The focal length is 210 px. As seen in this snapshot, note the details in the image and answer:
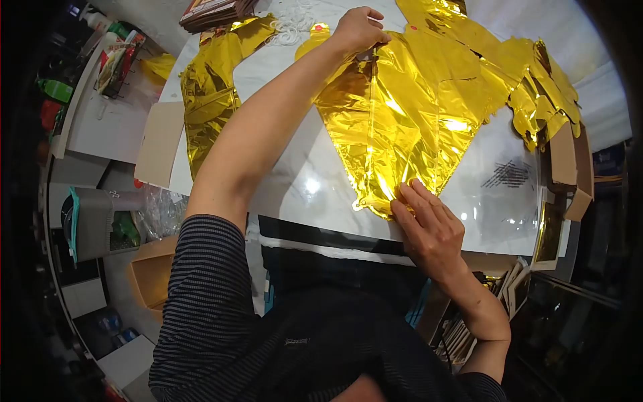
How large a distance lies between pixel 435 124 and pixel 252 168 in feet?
0.972

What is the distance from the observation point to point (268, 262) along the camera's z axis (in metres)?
0.513

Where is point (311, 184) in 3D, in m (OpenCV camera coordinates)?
(-0.021, -0.014, 0.317)

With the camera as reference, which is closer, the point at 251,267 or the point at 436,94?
the point at 436,94

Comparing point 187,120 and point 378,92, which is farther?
point 187,120

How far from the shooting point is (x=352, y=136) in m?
0.317

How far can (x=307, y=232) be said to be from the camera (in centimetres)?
59.2

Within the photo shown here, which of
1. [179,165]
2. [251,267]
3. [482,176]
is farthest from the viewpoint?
[251,267]

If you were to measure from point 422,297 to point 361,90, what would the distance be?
0.653m

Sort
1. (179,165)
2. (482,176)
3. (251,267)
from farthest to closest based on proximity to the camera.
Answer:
(251,267), (179,165), (482,176)

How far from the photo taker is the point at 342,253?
486mm

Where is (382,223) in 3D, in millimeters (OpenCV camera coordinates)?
(88, 46, 307)

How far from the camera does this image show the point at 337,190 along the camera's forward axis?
12.33 inches

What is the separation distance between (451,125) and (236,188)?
0.350 m

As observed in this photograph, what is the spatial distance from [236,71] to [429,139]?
0.392 meters

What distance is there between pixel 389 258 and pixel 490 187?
0.953 feet

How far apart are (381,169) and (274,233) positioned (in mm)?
331

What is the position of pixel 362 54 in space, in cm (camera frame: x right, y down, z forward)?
(7.1, -26.4, 32.1)

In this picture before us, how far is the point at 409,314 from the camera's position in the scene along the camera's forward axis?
58.5 centimetres

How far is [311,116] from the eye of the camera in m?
0.323

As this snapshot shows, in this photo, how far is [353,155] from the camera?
1.027 ft

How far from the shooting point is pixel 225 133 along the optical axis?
19.1 centimetres

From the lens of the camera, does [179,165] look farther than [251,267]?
No
